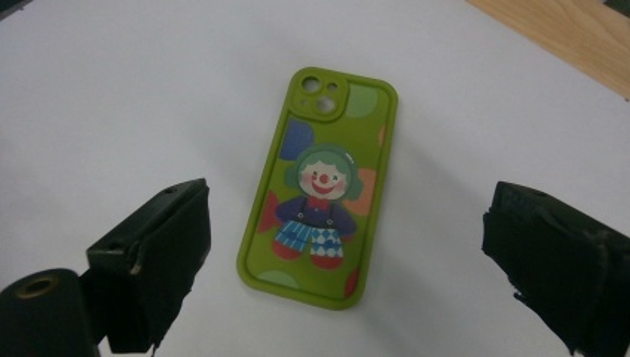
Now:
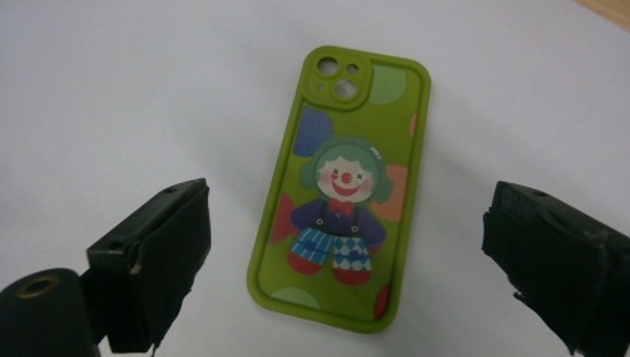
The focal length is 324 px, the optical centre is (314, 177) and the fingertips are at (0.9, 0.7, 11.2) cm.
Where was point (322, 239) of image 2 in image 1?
[302, 230]
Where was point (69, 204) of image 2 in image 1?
[82, 199]
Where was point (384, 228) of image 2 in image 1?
[354, 221]
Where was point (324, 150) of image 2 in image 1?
[306, 155]
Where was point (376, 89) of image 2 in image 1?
[351, 105]
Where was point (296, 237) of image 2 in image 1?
[280, 228]
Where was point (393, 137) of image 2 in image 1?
[364, 145]
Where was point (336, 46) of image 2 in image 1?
[318, 67]
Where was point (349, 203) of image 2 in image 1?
[326, 200]
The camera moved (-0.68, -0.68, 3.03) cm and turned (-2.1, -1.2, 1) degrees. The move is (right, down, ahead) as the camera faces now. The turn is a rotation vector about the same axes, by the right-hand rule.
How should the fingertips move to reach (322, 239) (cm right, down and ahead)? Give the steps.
Same point in image 1: (302, 230)
Lens distortion: small
Corrected for the turn = (302, 230) rotated by (2.1, 1.2, -1) degrees = (310, 218)
Disparity in y = 218 − 239 = -21 px
Pixels from centre = 218 − 177 = 41 px
Depth = (focal length × move down − pixels from centre × move ahead) ÷ disparity = (324 × (-0.68) − 41 × 3.03) ÷ (-21) = (-220.32 − 124.23) ÷ (-21) = -344.55 ÷ (-21) = 16.4 cm
Right of the camera = (x − centre x) × depth ÷ focal length = (322 − 314) × 16.4 ÷ 324 = 0.4 cm
Down from the camera = (y − centre y) × depth ÷ focal length = (239 − 177) × 16.4 ÷ 324 = 3.1 cm
Offset = (right, down, depth) − fingertips = (0.4, 3.1, 16.4) − (0.9, 0.7, 11.2) = (-0.5, 2.4, 5.2) cm
Between the fingers? no
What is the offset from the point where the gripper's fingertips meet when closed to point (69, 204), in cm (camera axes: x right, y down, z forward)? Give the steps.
Same point in image 1: (82, 199)
Lens distortion: small
Corrected for the turn = (82, 199) rotated by (2.1, 1.2, -1) degrees = (93, 191)
Disparity in x = 93 − 69 = 24 px
Pixels from centre = 93 − 314 = -221 px
Depth = (focal length × move right − pixels from centre × move ahead) ÷ disparity = (324 × (-0.68) − (-221) × 3.03) ÷ 24 = (-220.32 − (-669.63)) ÷ 24 = 449.31 ÷ 24 = 18.7 cm
Right of the camera ≈ -14.3 cm
Down from the camera ≈ 1.6 cm
Offset = (right, down, depth) − fingertips = (-14.3, 1.6, 18.7) − (0.9, 0.7, 11.2) = (-15.2, 0.9, 7.5) cm
Between the fingers? no
